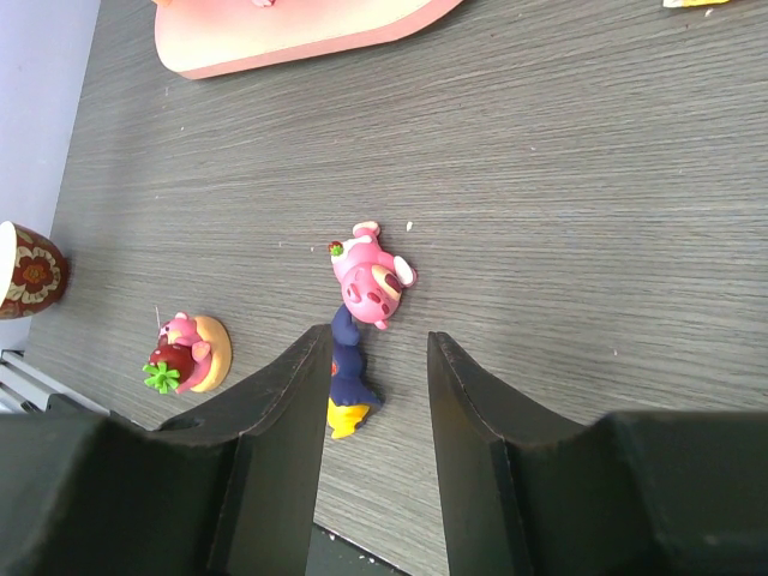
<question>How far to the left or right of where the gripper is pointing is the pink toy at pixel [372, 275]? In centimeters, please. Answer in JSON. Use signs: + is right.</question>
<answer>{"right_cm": -0.5}</answer>
